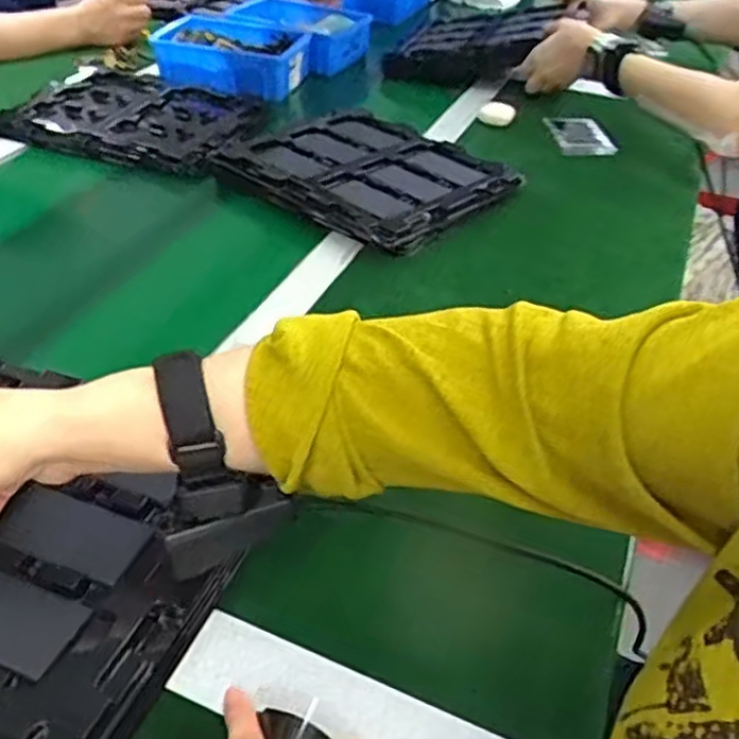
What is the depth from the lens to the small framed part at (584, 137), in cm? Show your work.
Edge pixels: (542, 119), (617, 151)
Actual size parallel to the image plane ≈ 10.7 cm
Apparent size = sqrt((617 - 542)^2 + (151 - 119)^2) = 82 px
Focal length ≈ 770 px
Depth = focal length * actual size / apparent size = 770 * 10.7 / 82 = 100.5 cm
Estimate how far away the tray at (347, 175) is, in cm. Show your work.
Edge pixels: (212, 155), (520, 183)
Actual size parallel to the image plane ≈ 34.3 cm
Apparent size = sqrt((520 - 212)^2 + (183 - 155)^2) = 309 px
Depth = focal length * actual size / apparent size = 770 * 34.3 / 309 = 85.5 cm
